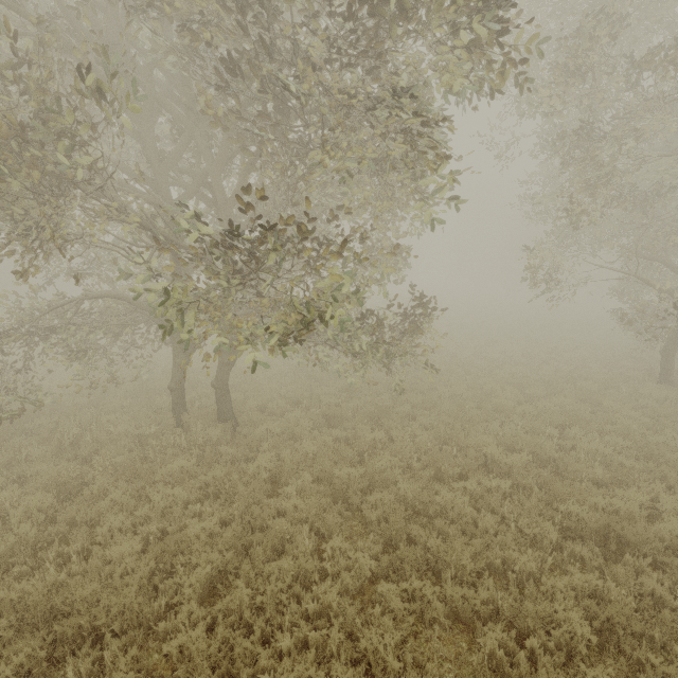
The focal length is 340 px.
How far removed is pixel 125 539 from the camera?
591cm

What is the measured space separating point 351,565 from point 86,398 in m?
10.9

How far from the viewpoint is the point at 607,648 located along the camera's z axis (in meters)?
4.16

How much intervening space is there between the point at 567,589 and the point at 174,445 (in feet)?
28.1

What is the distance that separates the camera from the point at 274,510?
664 centimetres

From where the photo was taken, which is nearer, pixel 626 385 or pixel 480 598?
pixel 480 598

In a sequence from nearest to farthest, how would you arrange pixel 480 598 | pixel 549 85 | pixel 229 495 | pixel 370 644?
pixel 370 644
pixel 480 598
pixel 229 495
pixel 549 85

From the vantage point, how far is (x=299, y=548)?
559cm

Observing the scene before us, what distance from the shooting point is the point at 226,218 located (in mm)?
9047

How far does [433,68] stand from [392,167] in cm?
129

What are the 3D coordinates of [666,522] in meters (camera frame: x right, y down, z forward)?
(5.92, 3.32, 6.12)

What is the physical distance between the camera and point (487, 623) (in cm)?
477

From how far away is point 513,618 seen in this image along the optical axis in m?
4.71

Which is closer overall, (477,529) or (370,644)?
(370,644)

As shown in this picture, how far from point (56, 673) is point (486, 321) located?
27.4 m

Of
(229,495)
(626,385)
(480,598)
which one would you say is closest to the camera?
(480,598)

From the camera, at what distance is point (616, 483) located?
7.41 meters

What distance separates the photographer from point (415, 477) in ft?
25.3

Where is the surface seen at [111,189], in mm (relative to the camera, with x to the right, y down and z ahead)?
(-3441, -2270, 5133)

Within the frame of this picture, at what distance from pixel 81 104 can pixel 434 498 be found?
8.59m

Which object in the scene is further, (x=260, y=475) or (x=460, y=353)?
(x=460, y=353)

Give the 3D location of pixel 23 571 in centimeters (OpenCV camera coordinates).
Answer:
(-507, 374, 545)
